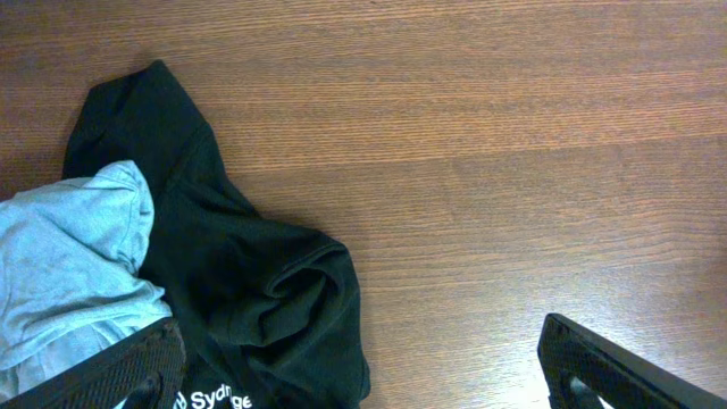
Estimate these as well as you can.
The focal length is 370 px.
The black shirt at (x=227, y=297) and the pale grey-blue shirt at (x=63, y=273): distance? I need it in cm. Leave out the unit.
10.3

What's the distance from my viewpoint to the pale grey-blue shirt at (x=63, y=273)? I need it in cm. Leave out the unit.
23.4

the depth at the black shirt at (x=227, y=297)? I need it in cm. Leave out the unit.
26.4

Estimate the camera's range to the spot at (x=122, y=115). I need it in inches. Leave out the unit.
10.6

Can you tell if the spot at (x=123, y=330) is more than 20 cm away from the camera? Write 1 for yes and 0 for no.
1

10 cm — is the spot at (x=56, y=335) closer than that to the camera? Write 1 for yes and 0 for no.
0

